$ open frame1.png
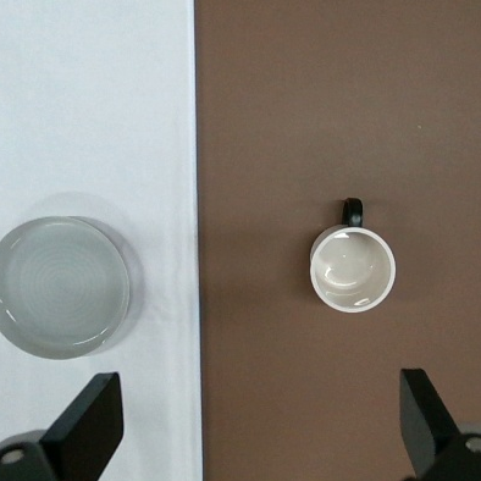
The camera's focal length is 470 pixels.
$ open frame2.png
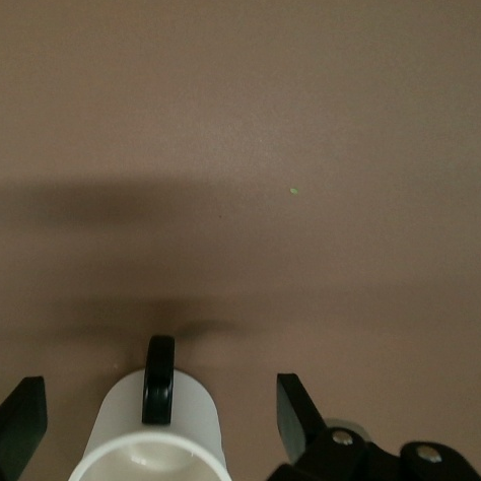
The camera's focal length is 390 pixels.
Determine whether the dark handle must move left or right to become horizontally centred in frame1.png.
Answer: Left
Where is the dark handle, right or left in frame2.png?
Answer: Left
